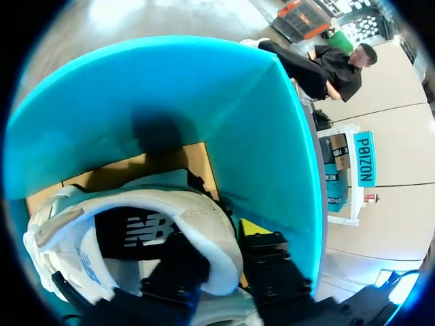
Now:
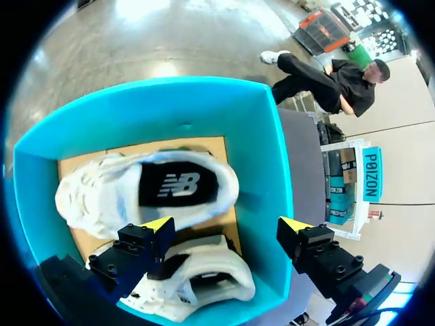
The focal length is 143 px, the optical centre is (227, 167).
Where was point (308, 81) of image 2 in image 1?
[292, 68]
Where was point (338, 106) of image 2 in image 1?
[325, 92]
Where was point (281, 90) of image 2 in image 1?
hidden
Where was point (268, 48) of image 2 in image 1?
[247, 37]
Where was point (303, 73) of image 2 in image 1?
[287, 60]
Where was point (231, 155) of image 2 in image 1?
[219, 168]
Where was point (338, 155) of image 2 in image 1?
[328, 142]
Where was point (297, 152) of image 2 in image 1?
hidden
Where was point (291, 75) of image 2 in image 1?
hidden
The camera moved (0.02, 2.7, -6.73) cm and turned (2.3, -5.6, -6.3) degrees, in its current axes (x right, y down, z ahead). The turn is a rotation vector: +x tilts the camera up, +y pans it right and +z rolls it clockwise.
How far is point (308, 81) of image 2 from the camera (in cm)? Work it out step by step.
In image 1: (292, 68)
Lens distortion: too large to triangulate
Depth ≈ 74.1 cm
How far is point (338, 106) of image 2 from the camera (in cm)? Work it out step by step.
In image 1: (325, 92)
Lens distortion: too large to triangulate
Depth ≈ 82.2 cm
